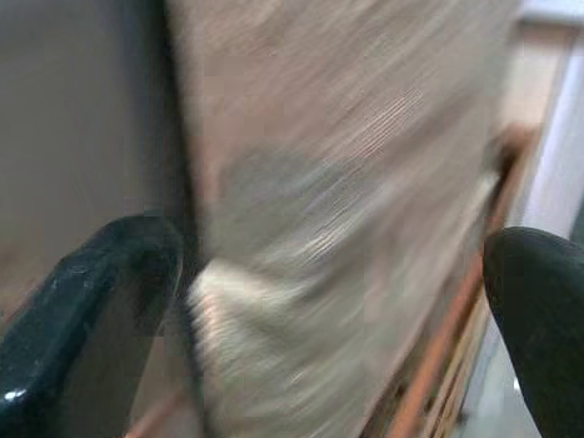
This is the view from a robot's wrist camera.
Next, the distance between the surface at 424,64 and the cloth at pixel 347,147.
A) 58 mm B) 26 mm C) 126 mm
=> A
Going by depth from the camera, is the cloth at pixel 347,147 the nearer one relative to the surface at 332,354?
A) No B) Yes
=> B
Is it the case that the surface at 424,64 lies farther from the camera than the surface at 419,414?
A) No B) Yes
=> A
The surface at 410,310 or the surface at 220,373, farther from camera?
A) the surface at 410,310 B) the surface at 220,373
=> A
distance camera the surface at 235,386
A) 161 mm B) 263 mm
=> A
